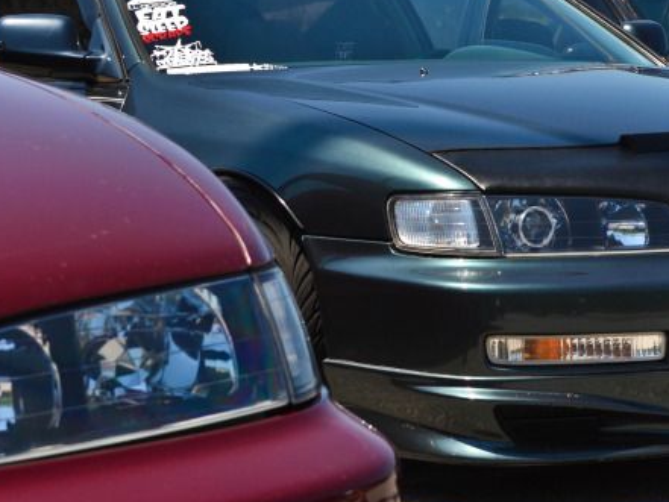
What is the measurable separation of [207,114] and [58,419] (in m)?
2.55

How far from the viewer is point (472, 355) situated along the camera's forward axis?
363 cm

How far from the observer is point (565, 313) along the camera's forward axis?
3629mm

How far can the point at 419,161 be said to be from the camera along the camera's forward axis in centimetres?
375

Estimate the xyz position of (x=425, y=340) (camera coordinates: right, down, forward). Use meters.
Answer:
(0.19, 0.18, 3.67)

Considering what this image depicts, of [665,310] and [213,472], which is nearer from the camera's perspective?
[213,472]

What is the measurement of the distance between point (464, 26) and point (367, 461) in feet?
11.0

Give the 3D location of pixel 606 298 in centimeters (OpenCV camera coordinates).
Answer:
(56, 10, 364)

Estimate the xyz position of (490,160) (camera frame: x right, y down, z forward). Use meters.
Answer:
(0.33, -0.19, 3.75)

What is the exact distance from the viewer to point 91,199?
1909 millimetres

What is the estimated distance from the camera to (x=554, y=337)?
364 cm

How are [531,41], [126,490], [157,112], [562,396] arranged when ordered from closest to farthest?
[126,490]
[562,396]
[157,112]
[531,41]

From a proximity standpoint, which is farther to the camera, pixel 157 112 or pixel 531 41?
pixel 531 41

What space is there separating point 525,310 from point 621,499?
60 centimetres

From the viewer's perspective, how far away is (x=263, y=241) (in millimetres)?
2042

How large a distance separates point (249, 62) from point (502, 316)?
1.23 m

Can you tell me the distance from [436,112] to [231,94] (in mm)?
540

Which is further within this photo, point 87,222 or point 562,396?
point 562,396

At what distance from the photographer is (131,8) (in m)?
4.56

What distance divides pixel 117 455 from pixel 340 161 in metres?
2.17

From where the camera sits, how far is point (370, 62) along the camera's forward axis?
185 inches

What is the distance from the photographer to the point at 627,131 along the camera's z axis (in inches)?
155

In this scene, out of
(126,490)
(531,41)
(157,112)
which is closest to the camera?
(126,490)
